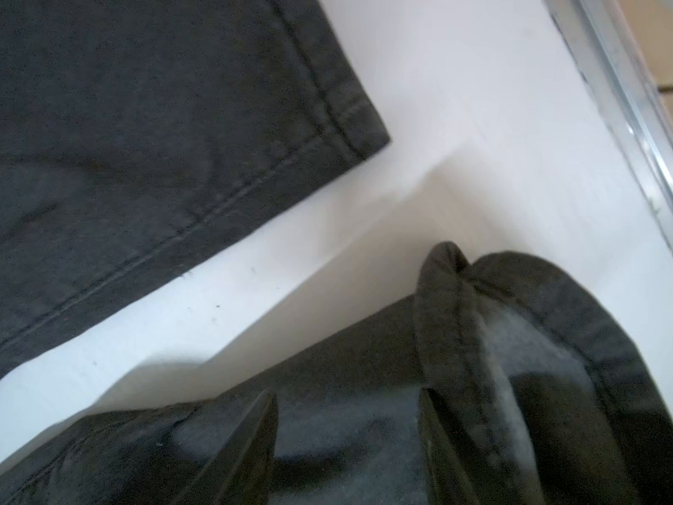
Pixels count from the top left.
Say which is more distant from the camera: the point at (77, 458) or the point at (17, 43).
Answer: The point at (77, 458).
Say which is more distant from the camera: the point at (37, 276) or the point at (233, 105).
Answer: The point at (37, 276).
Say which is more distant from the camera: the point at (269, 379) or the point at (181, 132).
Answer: The point at (269, 379).
